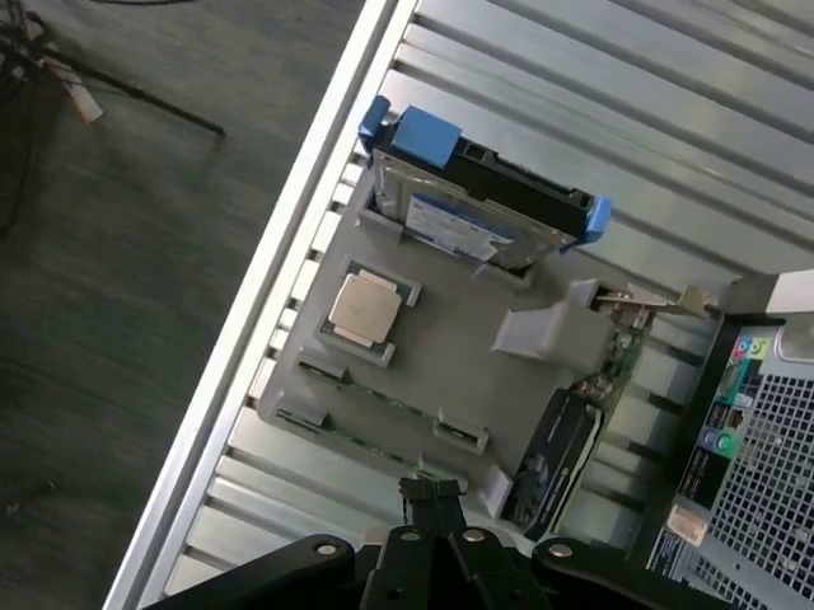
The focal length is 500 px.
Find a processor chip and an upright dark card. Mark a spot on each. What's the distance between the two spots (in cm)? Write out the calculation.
Processor chip: at (370, 309), depth ≈ 35.6 cm
Upright dark card: at (560, 445), depth ≈ 30.6 cm
Offset in the image plane ≈ 14.6 cm
Depth offset = 35.6 − 30.6 = 5.0 cm
Straight-line distance = √(offset in the image plane² + depth offset²) = √(14.6² + 5.0²) = 15.4 cm
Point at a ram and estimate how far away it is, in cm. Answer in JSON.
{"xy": [388, 402], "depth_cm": 35.9}
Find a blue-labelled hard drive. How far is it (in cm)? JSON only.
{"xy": [477, 216], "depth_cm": 25.2}
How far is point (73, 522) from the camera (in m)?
1.17
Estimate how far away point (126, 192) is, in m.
1.21
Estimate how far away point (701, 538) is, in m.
0.32
